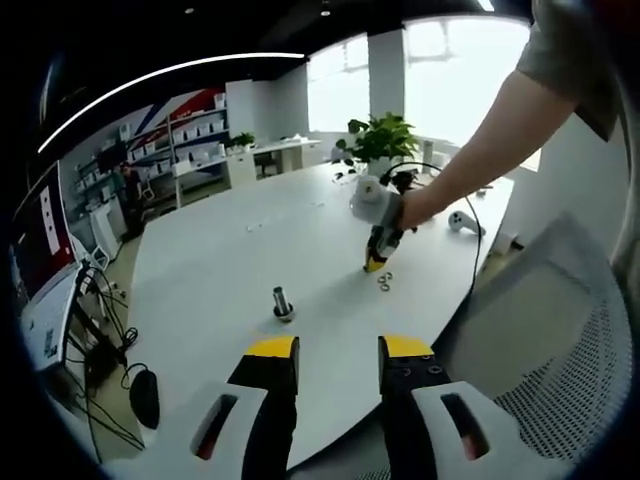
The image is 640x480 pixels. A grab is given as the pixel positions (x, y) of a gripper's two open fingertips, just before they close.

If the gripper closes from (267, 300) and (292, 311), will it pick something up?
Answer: Yes

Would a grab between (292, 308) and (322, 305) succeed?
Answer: No

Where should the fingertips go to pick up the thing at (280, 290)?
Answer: [[267, 305], [295, 300]]

